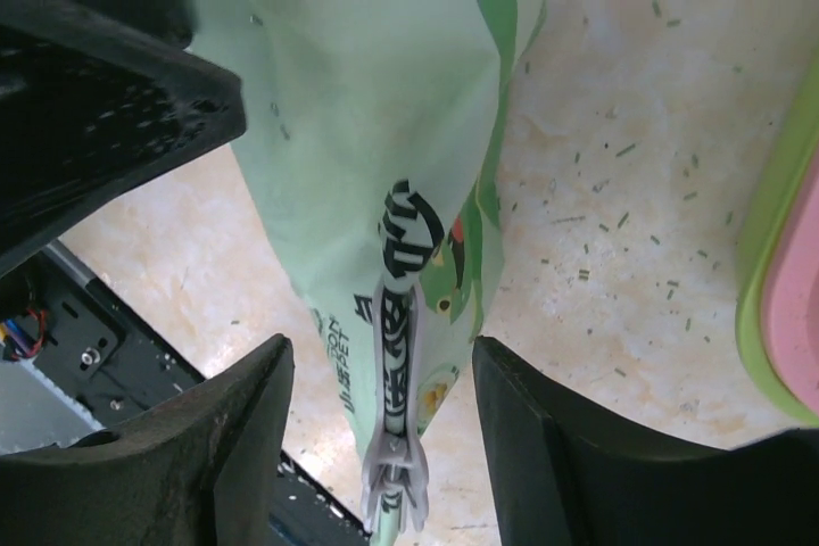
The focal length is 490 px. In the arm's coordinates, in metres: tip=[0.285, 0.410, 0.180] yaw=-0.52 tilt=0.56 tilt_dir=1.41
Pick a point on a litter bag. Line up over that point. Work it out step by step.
Litter bag: at (377, 76)
Where the gripper would land: (386, 344)
Gap right in the picture ~ 0.000 m
Gap up in the picture ~ 0.075 m
Picture right, in the arm's axes = (cos(yaw), sin(yaw)) = (cos(-0.52), sin(-0.52)) = (0.868, -0.497)
Picture up, in the arm's axes = (-sin(yaw), cos(yaw)) = (0.497, 0.868)
Move = gap right * picture right + gap up * picture up = 0.000 * (0.868, -0.497) + 0.075 * (0.497, 0.868) = (0.037, 0.065) m
Goal = tip + move = (0.285, 0.410) + (0.037, 0.065) = (0.322, 0.475) m
Length of the move = sqrt(0.037**2 + 0.065**2) = 0.075 m
Lined up to begin with (within 0.02 m)? 0.075 >= 0.02, so no
